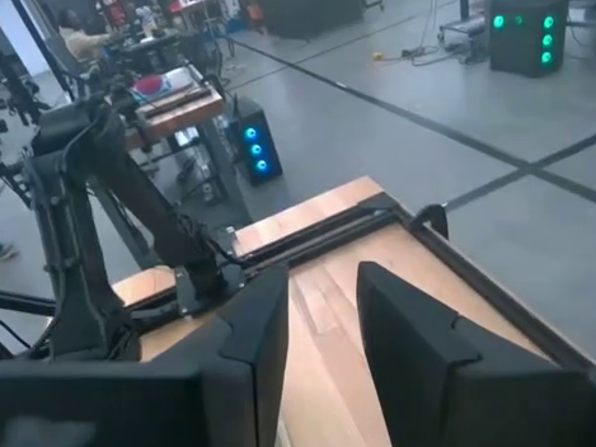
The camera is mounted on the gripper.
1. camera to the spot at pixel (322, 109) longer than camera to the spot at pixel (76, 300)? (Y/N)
Y
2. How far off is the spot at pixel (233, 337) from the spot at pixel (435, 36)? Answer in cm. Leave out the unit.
516
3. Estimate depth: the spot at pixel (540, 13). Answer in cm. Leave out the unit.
294
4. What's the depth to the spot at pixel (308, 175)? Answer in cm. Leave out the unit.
284
